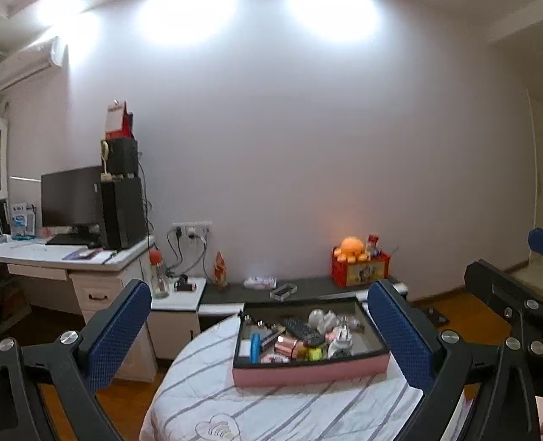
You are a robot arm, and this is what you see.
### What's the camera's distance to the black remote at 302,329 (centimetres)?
53.7 centimetres

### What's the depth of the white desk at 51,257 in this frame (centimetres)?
99.4 centimetres

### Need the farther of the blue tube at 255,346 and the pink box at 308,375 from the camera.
the blue tube

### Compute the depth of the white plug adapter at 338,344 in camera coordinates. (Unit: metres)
0.441 metres

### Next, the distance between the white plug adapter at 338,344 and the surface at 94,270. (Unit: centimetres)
106.5 centimetres

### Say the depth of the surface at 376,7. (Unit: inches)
54.7 inches

